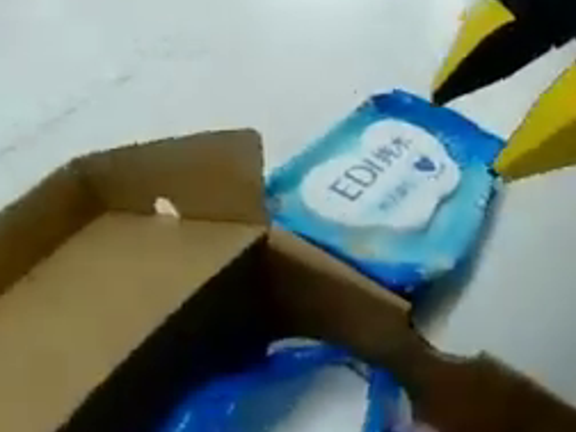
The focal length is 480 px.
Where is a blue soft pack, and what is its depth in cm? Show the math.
Pixel: (392, 190)
Edges: (318, 139), (478, 233)
Apparent size = √((478 - 318)² + (233 - 139)²) = 186 px
True size ≈ 11.3 cm
Distance from the camera = focal length × true size / apparent size = 480 × 11.3 / 186 = 29.2 cm
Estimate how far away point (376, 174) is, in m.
0.278
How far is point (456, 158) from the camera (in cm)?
29.6
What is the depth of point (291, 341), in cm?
20.0
